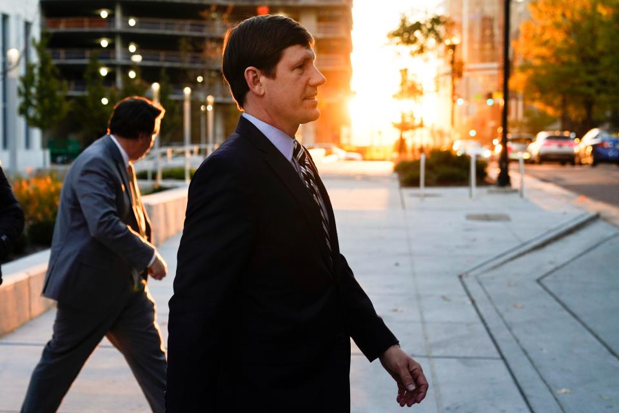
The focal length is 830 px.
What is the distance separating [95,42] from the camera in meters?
74.6

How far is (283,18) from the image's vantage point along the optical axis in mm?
2434

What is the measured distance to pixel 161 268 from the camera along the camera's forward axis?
14.1 feet

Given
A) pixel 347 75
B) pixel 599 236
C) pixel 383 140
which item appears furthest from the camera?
pixel 347 75

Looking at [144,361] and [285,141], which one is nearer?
[285,141]

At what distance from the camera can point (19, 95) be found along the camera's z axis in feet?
144

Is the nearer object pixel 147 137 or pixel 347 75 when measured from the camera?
pixel 147 137

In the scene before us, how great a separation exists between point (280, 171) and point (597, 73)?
5903 centimetres

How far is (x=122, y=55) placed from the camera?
72.1 meters

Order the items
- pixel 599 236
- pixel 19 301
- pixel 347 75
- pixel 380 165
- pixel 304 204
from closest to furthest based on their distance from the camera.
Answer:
pixel 304 204 < pixel 19 301 < pixel 599 236 < pixel 380 165 < pixel 347 75

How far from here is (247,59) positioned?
7.91 feet

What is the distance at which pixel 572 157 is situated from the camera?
3588 cm

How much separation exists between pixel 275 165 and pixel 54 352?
228cm

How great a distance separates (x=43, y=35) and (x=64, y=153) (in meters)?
24.0

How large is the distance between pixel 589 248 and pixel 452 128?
30.1m

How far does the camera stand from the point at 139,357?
165 inches

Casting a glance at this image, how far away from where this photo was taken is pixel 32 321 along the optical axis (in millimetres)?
7070

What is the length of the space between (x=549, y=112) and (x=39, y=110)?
38.4 m

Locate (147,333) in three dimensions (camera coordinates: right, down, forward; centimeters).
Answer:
(-83, 65, 423)

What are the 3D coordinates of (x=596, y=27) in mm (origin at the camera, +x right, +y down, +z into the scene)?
(19023, -11849, 55031)

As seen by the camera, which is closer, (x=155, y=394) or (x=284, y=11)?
(x=155, y=394)

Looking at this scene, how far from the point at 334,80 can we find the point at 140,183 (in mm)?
61675

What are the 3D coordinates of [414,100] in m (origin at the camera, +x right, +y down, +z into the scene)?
(4.30, -4.35, 34.09)
